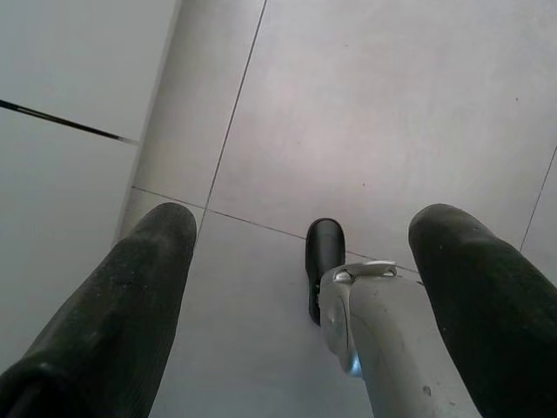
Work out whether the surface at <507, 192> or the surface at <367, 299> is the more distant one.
The surface at <507, 192>

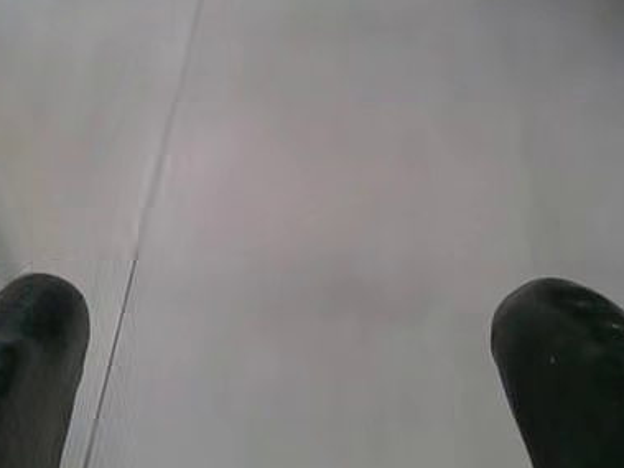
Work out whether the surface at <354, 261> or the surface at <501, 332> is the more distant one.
The surface at <354, 261>

